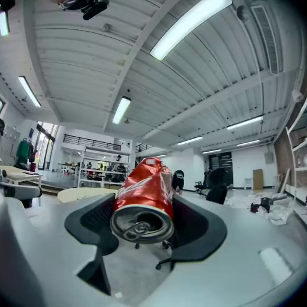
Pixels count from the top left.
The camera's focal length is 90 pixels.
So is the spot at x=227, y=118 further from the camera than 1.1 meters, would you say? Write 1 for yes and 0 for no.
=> 1
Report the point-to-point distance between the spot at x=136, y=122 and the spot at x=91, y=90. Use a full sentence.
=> Going straight from the spot at x=136, y=122 to the spot at x=91, y=90 covers 1.77 meters.
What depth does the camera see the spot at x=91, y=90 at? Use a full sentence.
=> In this image, the depth of the spot at x=91, y=90 is roughly 1.54 meters.
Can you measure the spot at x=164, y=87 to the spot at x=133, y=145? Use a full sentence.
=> The estimated distance from the spot at x=133, y=145 to the spot at x=164, y=87 is 2.88 meters.
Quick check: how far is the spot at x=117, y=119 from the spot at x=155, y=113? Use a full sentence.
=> The vector from the spot at x=117, y=119 to the spot at x=155, y=113 has a length of 1.11 meters.
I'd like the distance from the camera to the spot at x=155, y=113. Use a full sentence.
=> The spot at x=155, y=113 is at a depth of 2.60 meters.
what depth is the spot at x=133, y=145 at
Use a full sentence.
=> The distance between the lens and the spot at x=133, y=145 is 4.06 meters.
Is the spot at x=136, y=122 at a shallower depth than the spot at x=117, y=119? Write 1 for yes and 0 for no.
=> 0
